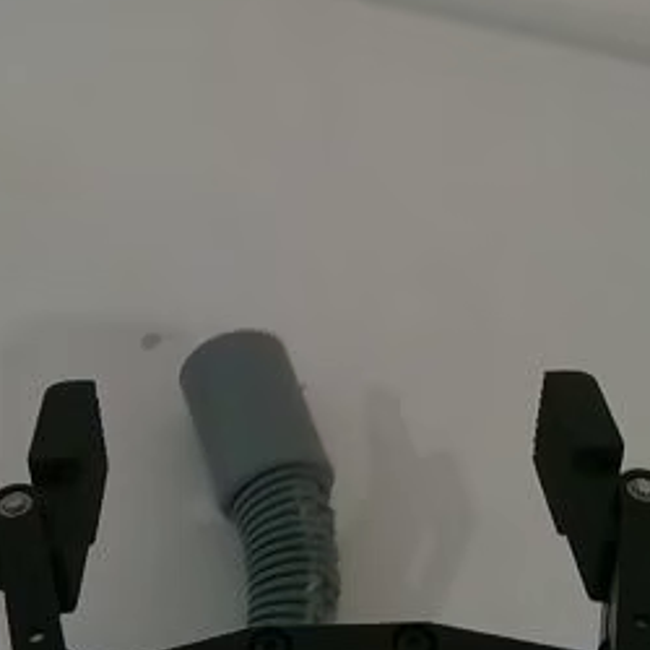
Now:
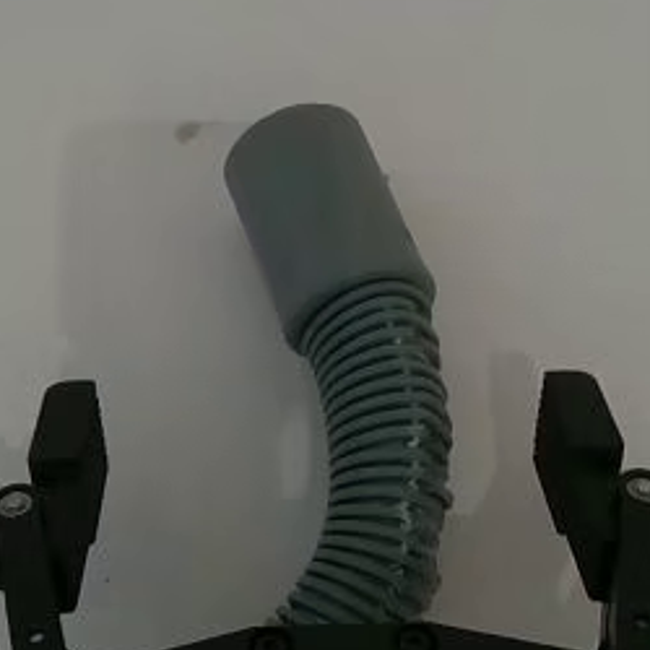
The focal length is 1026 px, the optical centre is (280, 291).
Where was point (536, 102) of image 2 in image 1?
[423, 339]
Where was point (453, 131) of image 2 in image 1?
[358, 358]
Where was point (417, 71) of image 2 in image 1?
[333, 309]
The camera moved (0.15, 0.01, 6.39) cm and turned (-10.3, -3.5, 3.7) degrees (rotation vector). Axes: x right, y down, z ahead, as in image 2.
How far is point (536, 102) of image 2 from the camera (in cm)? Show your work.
Match in image 1: (423, 339)
Lens distortion: small
With the camera's turn undone = (423, 339) rotated by (10.3, 3.5, -3.7) degrees = (486, 142)
Parallax in x = 486 - 536 = -50 px
Pixels from centre = 486 - 280 = 206 px
Depth = (focal length * move right - pixels from centre * move ahead) / parallax = (1026 * 0.15 - 206 * 6.39) / (-50) = (153.9 - 1316.34) / (-50) = -1162.44 / (-50) = 23.2 cm
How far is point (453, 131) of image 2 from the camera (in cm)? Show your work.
Match in image 1: (358, 358)
Lens distortion: small
With the camera's turn undone = (358, 358) rotated by (10.3, 3.5, -3.7) degrees = (420, 166)
Parallax in y = 166 - 131 = 35 px
Pixels from centre = 166 - 291 = -125 px
Depth = (focal length * move down - pixels from centre * move ahead) / parallax = (1026 * 0.01 - (-125) * 6.39) / 35 = (10.26 - (-798.75)) / 35 = 809.01 / 35 = 23.1 cm
